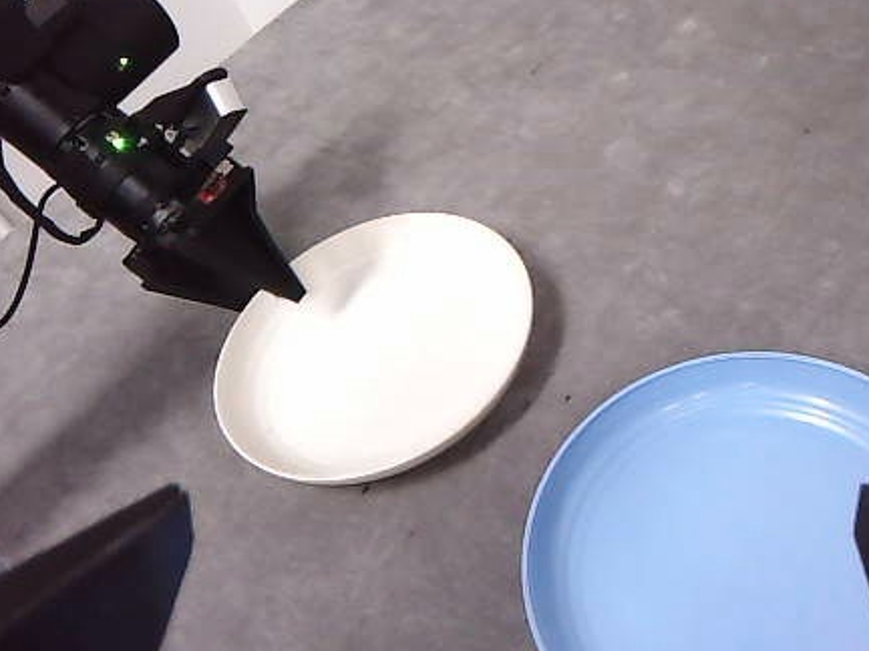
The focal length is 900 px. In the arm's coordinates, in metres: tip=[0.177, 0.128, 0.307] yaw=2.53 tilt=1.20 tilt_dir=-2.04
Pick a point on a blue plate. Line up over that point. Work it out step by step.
Blue plate: at (705, 627)
Spot straight below the gripper: below the image
Error right in the image ≈ -0.011 m
Error up in the image ≈ 0.115 m
Image right, in the arm's axes = (cos(yaw), sin(yaw)) = (cos(2.53), sin(2.53)) = (-0.819, 0.574)
Image up, in the arm's axes = (-sin(yaw), cos(yaw)) = (-0.574, -0.819)
Move = error right × image right + error up × image up = -0.011 × (-0.819, 0.574) + 0.115 × (-0.574, -0.819) = (-0.057, -0.100) m
Goal = tip + move = (0.177, 0.128) + (-0.057, -0.100) = (0.120, 0.028) m
Distance to move = √((-0.057)² + (-0.100)²) = 0.115 m
Already lined up (within 0.02 m)? 0.115 ≥ 0.02, so no
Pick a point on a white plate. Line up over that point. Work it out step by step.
White plate: at (342, 386)
Spot straight below the gripper: below the image
Error right in the image ≈ -0.203 m
Error up in the image ≈ 0.285 m
Image right, in the arm's axes = (cos(yaw), sin(yaw)) = (cos(2.53), sin(2.53)) = (-0.819, 0.574)
Image up, in the arm's axes = (-sin(yaw), cos(yaw)) = (-0.574, -0.819)
Move = error right × image right + error up × image up = -0.203 × (-0.819, 0.574) + 0.285 × (-0.574, -0.819) = (0.003, -0.350) m
Goal = tip + move = (0.177, 0.128) + (0.003, -0.350) = (0.180, -0.222) m
Distance to move = √(0.003² + (-0.350)²) = 0.350 m
Already lined up (within 0.02 m)? 0.350 ≥ 0.02, so no
